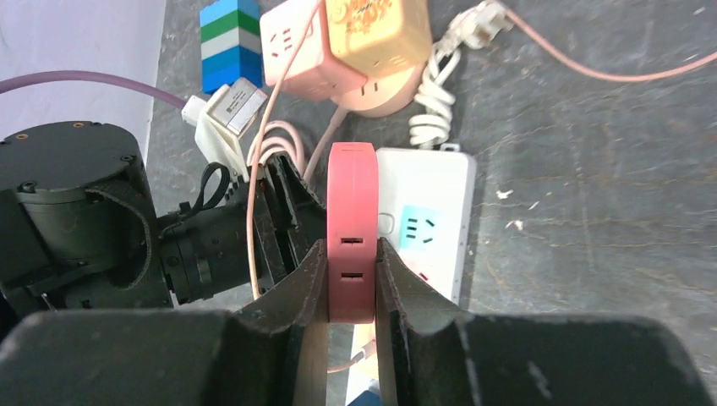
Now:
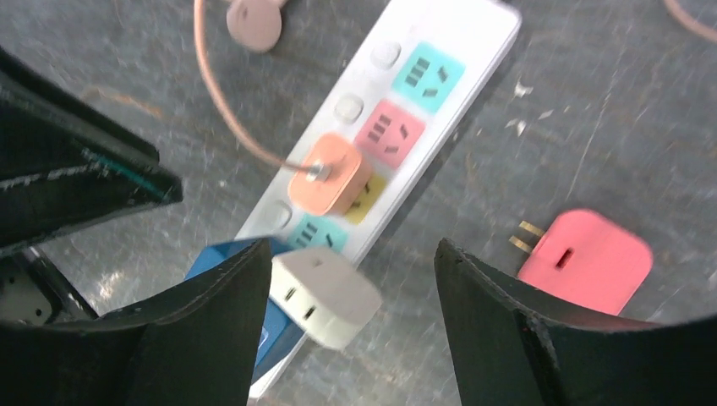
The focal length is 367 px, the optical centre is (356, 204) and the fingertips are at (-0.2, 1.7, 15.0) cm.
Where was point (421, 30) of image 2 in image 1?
[400, 198]
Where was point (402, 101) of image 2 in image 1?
[412, 253]
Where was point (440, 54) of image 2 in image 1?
[421, 210]
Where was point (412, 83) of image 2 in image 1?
[412, 237]
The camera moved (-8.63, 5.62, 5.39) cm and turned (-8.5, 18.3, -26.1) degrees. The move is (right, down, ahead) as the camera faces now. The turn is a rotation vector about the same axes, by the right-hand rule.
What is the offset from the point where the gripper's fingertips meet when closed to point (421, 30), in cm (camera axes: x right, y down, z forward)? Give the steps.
Same point in image 1: (400, 198)
Lens distortion: small
Corrected for the turn = (400, 198) rotated by (8.5, -18.3, 26.1) degrees = (296, 138)
Parallax in x = 296 - 421 = -125 px
Pixels from centre = 296 - 356 = -60 px
Depth = (focal length × move right - pixels from centre × move ahead) / parallax = (367 × (-8.63) - (-60) × 5.39) / (-125) = (-3167.21 - (-323.4)) / (-125) = -2843.81 / (-125) = 22.8 cm
Right of the camera = (x - centre x) × depth / focal length = (421 - 356) × 22.8 / 367 = 4.0 cm
Down from the camera = (y - centre y) × depth / focal length = (30 - 204) × 22.8 / 367 = -10.8 cm
From the fingertips = (right, down, depth) - fingertips = (4.0, -10.8, 22.8) - (-0.2, 1.7, 15.0) = (4.2, -12.5, 7.8) cm
Between the fingers? no
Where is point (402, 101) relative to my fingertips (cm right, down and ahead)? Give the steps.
Same point in image 1: (412, 253)
Lens distortion: small
Corrected for the turn = (412, 253) rotated by (8.5, -18.3, 26.1) degrees = (283, 193)
Parallax in x = 283 - 402 = -119 px
Pixels from centre = 283 - 356 = -73 px
Depth = (focal length × move right - pixels from centre × move ahead) / parallax = (367 × (-8.63) - (-73) × 5.39) / (-119) = (-3167.21 - (-393.47)) / (-119) = -2773.74 / (-119) = 23.3 cm
Right of the camera = (x - centre x) × depth / focal length = (402 - 356) × 23.3 / 367 = 2.9 cm
Down from the camera = (y - centre y) × depth / focal length = (101 - 204) × 23.3 / 367 = -6.5 cm
From the fingertips = (right, down, depth) - fingertips = (2.9, -6.5, 23.3) - (-0.2, 1.7, 15.0) = (3.1, -8.2, 8.3) cm
Between the fingers? no
